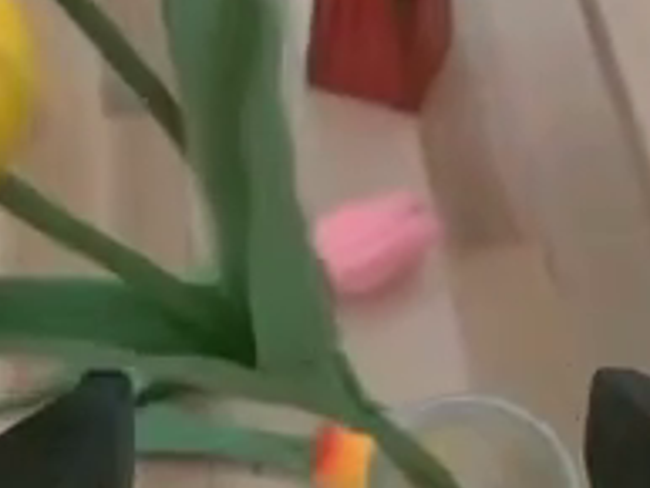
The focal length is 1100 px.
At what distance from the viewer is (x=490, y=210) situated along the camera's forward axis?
438mm

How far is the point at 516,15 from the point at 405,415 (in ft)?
0.64

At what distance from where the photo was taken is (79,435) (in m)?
0.09

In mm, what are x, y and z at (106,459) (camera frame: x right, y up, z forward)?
(-18, -18, 90)

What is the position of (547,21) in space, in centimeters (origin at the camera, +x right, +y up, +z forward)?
(9.7, 9.8, 48.5)

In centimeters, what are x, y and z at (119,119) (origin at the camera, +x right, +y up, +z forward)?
(-8.8, 5.3, 46.1)

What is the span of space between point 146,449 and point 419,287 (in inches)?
4.71

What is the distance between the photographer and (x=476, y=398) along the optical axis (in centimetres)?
39.9

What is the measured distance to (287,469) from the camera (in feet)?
1.26

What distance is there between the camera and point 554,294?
42.0 cm

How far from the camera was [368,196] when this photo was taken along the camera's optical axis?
0.44m

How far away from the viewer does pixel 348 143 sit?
0.45 m

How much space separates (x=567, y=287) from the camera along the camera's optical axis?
1.383 ft

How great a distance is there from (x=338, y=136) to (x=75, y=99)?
0.12 meters

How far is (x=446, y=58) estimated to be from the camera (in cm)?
47.5
